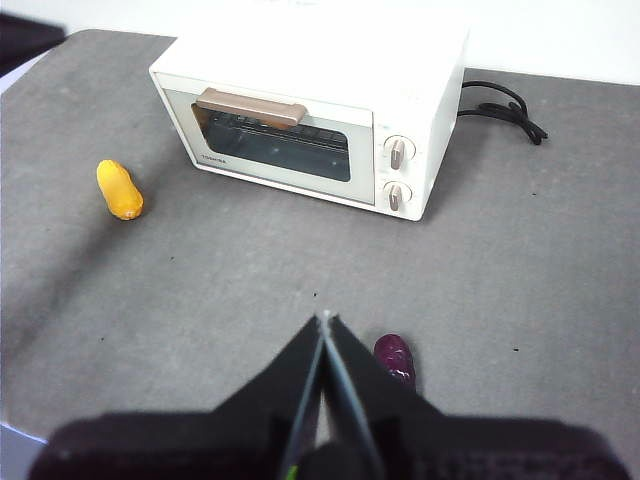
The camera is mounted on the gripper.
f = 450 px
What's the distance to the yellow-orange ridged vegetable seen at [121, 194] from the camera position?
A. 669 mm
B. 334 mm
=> A.
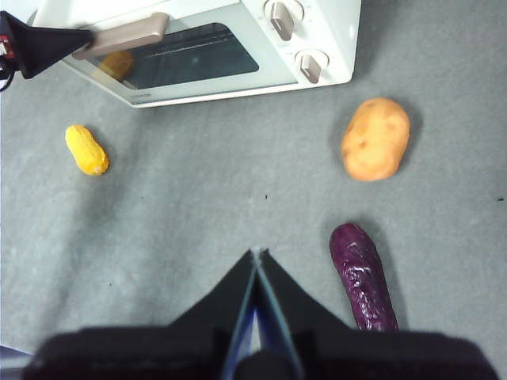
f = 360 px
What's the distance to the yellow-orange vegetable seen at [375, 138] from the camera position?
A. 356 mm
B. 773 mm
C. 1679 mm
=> A.
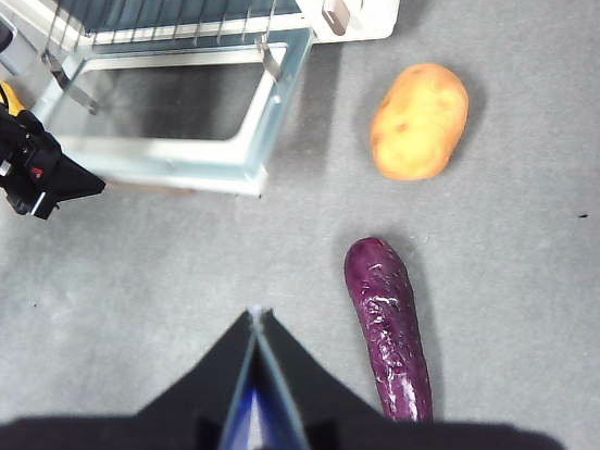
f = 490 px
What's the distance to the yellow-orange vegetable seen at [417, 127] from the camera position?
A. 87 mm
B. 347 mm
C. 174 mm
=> B.
